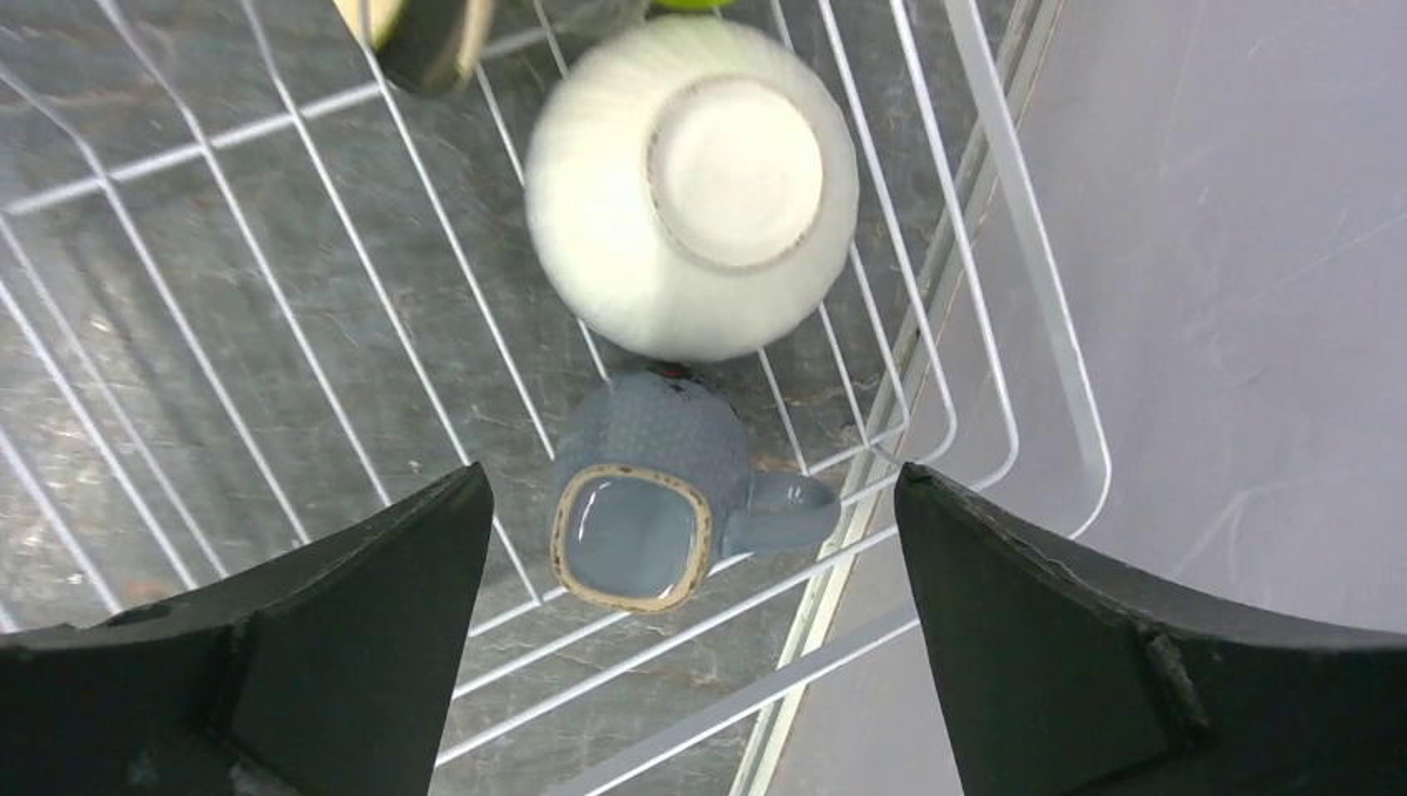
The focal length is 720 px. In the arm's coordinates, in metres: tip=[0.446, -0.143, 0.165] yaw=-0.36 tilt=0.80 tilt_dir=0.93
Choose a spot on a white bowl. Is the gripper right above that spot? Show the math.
White bowl: pixel (691, 153)
Spot straight below the gripper: (639, 434)
Gap right in the picture ~ 0.015 m
Gap up in the picture ~ 0.078 m
Picture right, in the arm's axes = (cos(yaw), sin(yaw)) = (cos(-0.36), sin(-0.36)) = (0.936, -0.352)
Picture up, in the arm's axes = (-sin(yaw), cos(yaw)) = (0.352, 0.936)
Move = gap right * picture right + gap up * picture up = 0.015 * (0.936, -0.352) + 0.078 * (0.352, 0.936) = (0.041, 0.068) m
New position = tip + move = (0.446, -0.143) + (0.041, 0.068) = (0.487, -0.075) m
Distance to move = sqrt(0.041**2 + 0.068**2) = 0.079 m
Lined up (within 0.02 m)? 0.079 >= 0.02, so no
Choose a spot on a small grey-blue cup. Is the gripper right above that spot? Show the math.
Small grey-blue cup: pixel (671, 506)
Spot straight below the gripper: (639, 434)
Gap right in the picture ~ 0.007 m
Gap up in the picture ~ -0.018 m
Picture right, in the arm's axes = (cos(yaw), sin(yaw)) = (cos(-0.36), sin(-0.36)) = (0.936, -0.352)
Picture up, in the arm's axes = (-sin(yaw), cos(yaw)) = (0.352, 0.936)
Move = gap right * picture right + gap up * picture up = 0.007 * (0.936, -0.352) + (-0.018) * (0.352, 0.936) = (0.000, -0.019) m
New position = tip + move = (0.446, -0.143) + (0.000, -0.019) = (0.446, -0.162) m
Distance to move = sqrt(0.000**2 + (-0.019)**2) = 0.019 m
Lined up (within 0.02 m)? 0.019 < 0.02, so yes
